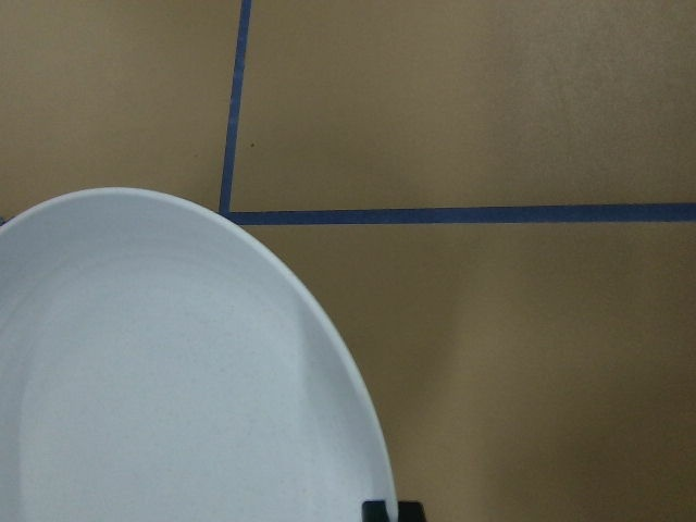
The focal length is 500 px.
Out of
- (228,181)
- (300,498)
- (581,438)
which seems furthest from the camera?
(228,181)

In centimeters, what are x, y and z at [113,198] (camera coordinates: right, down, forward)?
(-8.5, -2.2, 18.0)

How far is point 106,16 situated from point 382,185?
1.111 feet

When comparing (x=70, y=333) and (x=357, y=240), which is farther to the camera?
(x=357, y=240)

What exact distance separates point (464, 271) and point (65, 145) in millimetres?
394

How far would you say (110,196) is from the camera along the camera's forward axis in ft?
0.590

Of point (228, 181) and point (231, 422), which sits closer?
point (231, 422)

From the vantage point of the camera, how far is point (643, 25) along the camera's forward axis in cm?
29.2

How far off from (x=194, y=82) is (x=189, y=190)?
0.309 feet

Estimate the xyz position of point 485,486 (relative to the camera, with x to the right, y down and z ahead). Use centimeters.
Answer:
(8.0, 13.3, 29.4)

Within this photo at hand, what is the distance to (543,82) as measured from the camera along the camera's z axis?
31.0cm

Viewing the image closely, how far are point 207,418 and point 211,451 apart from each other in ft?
0.041

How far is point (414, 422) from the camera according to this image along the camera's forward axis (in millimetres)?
314

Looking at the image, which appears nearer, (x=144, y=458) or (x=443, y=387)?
(x=144, y=458)

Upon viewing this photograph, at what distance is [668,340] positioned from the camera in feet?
0.881

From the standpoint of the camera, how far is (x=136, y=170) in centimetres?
43.6

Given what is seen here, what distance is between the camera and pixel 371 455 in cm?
16.3

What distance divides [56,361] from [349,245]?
192 mm

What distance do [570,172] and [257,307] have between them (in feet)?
0.694

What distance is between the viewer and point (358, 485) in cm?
16.9

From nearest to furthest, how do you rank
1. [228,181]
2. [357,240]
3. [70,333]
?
[70,333] < [357,240] < [228,181]

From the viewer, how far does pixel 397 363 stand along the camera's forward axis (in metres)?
0.323

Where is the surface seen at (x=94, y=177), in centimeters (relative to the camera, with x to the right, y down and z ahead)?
(-23.1, -7.4, 45.5)
